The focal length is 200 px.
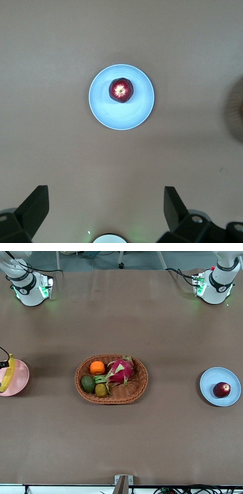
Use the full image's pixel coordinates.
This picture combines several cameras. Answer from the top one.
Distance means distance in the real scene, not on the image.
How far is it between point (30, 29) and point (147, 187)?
63.4cm

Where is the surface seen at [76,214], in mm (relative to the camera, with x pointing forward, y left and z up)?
(707, 166, -340)

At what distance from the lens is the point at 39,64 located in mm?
611

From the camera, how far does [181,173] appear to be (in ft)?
2.20

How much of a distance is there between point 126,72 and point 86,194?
44.3 centimetres

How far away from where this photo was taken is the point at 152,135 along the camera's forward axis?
648mm

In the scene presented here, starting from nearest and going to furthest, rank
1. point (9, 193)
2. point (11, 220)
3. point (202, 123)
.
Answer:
point (11, 220)
point (202, 123)
point (9, 193)

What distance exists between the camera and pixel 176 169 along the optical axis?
0.67 metres

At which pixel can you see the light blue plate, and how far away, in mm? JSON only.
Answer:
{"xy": [107, 112], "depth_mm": 628}

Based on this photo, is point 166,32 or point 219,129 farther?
point 219,129

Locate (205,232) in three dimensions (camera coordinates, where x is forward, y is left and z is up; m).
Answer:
(0.095, -0.041, -0.054)

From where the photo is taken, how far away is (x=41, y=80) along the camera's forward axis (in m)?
0.62

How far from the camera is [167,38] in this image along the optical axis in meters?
0.59

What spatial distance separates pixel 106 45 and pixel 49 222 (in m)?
0.66

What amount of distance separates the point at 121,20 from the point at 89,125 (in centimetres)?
33.4

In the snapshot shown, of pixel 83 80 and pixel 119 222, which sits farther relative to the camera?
pixel 119 222

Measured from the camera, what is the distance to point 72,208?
0.70 m

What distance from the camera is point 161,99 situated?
625mm

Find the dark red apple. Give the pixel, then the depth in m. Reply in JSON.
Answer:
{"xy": [121, 90], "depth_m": 0.535}
